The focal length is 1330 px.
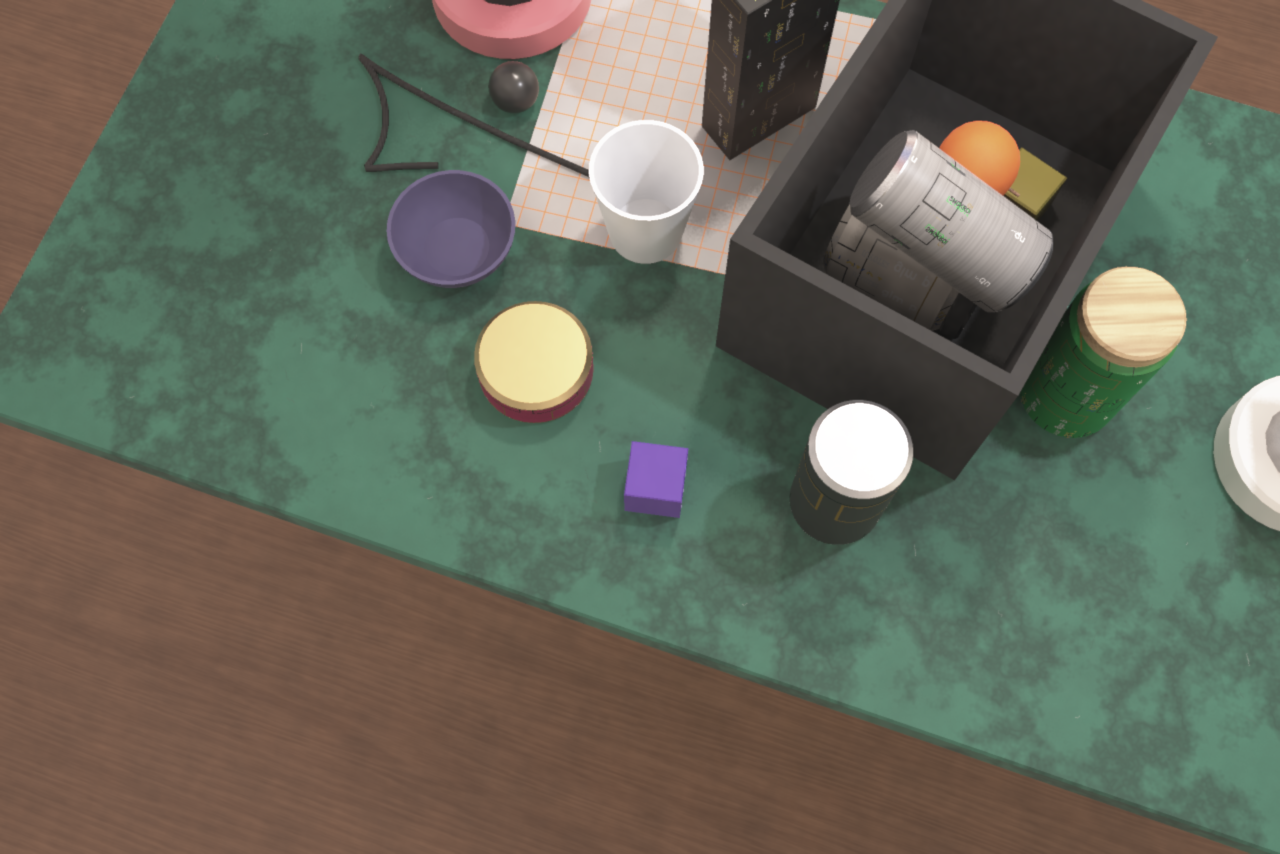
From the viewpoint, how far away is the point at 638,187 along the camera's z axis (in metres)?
1.01

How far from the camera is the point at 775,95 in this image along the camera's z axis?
99.7 cm

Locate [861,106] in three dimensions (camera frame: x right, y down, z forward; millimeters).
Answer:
(159, -230, 953)

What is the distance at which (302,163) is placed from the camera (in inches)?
41.11

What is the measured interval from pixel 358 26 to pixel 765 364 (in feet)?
1.46

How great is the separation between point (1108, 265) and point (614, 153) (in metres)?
0.39

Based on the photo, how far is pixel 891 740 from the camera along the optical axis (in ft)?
5.36

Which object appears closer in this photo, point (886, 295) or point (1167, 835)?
point (886, 295)

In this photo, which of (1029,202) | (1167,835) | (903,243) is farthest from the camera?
(1167,835)

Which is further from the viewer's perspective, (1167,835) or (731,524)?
(1167,835)

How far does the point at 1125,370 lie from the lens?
0.85 m

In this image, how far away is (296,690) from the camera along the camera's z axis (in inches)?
65.13

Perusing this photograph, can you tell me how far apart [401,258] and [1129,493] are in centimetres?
55.6

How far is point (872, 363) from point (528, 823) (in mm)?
943

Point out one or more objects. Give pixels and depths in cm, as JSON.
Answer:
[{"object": "bowl", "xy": [451, 228], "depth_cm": 102.0}, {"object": "ball", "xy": [513, 87], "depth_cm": 102.5}]

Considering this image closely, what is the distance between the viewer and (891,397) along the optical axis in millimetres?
896

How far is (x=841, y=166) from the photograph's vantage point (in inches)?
39.97

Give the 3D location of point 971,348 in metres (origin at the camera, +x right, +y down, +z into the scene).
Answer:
(0.246, -0.058, 0.987)
